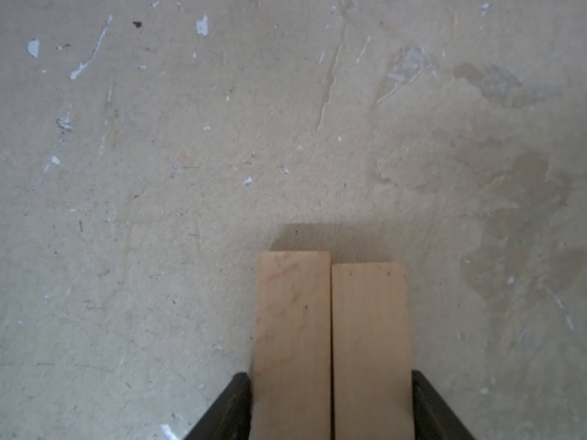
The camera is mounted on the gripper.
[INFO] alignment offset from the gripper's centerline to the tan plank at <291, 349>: Left by 1.0 cm, then up by 1.9 cm
